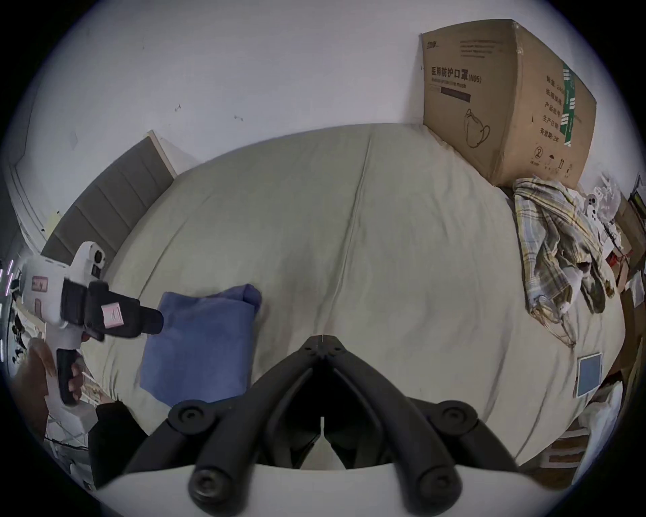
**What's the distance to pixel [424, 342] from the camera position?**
19.9 cm

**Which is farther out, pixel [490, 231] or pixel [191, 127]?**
pixel [191, 127]

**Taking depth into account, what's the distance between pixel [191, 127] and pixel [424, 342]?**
132.9 cm

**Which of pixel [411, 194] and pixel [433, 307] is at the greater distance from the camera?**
pixel [411, 194]

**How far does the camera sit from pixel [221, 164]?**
76.7 cm

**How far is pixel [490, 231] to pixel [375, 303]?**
28.3 cm

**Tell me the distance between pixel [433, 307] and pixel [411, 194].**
25.3 cm

